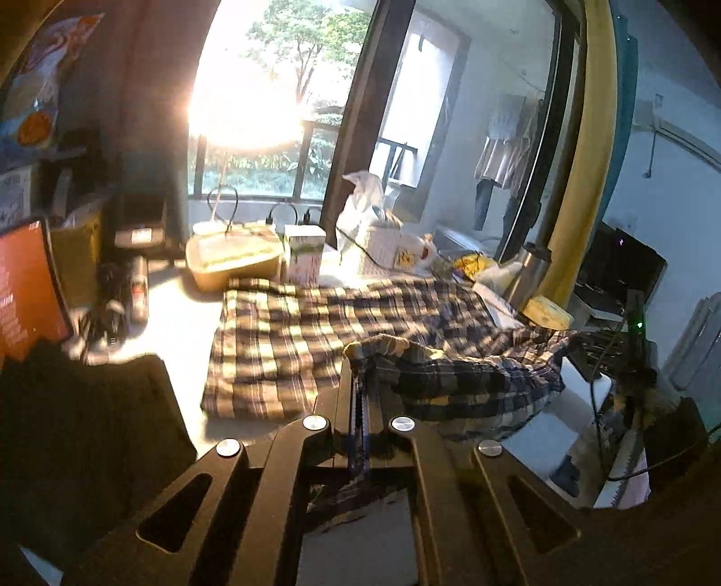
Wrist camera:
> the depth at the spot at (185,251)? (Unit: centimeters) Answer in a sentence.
Measured from the camera, the spot at (185,251) is 40.0 cm away.
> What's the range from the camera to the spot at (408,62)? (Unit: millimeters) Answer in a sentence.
In this image, the depth of the spot at (408,62) is roughly 1947 mm.
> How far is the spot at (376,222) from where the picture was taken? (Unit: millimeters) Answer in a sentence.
The camera sees the spot at (376,222) at a depth of 525 mm.
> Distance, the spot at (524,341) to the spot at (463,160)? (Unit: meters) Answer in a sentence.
The estimated distance from the spot at (463,160) to the spot at (524,341) is 1.981 m.
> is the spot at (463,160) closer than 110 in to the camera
Yes
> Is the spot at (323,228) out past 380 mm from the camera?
Yes
